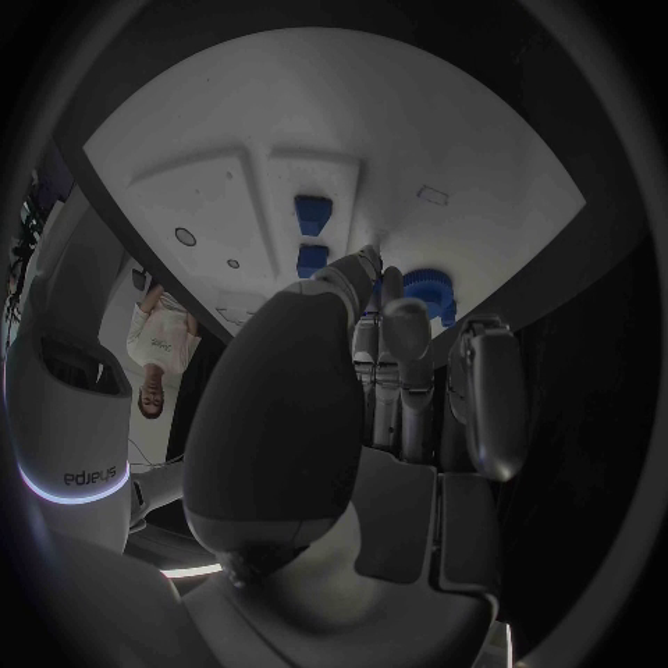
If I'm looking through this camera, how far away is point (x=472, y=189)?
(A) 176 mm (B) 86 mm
B
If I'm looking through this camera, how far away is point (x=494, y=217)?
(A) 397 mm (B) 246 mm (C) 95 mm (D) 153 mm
C
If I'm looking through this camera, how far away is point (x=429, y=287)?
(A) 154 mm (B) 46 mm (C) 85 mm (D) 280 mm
A
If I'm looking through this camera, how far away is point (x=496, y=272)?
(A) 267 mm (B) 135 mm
B
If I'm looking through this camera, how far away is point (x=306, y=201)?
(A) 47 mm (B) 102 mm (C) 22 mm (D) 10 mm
B
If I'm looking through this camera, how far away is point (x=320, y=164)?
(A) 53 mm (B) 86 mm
B
